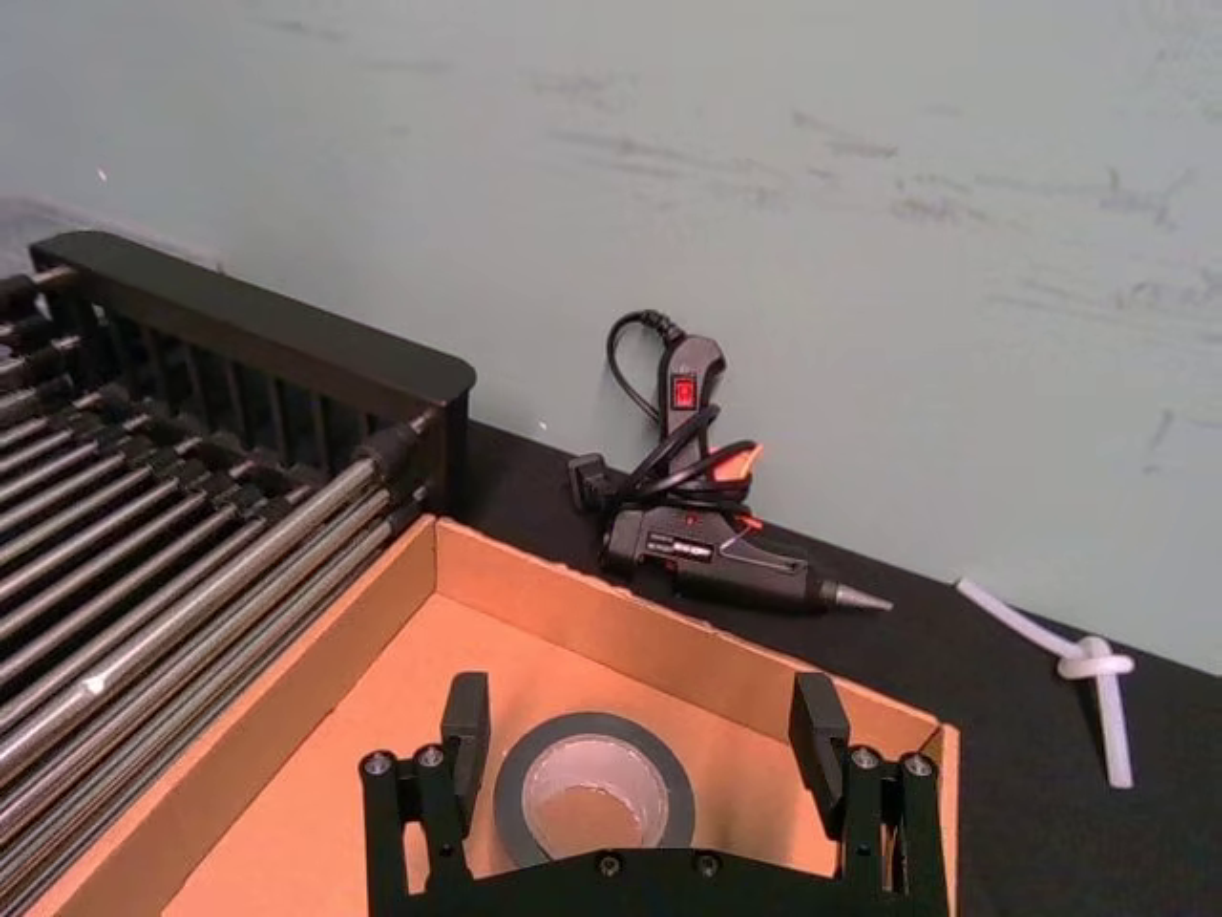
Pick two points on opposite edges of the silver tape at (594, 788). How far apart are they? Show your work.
Physical size ~ 5.6 cm
Edges: (496, 796), (683, 771)
Size in pixels = sqrt((683 - 496)**2 + (796 - 771)**2) = 189 px
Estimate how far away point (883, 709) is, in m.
0.25
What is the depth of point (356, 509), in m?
0.25
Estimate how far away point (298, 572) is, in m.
0.23
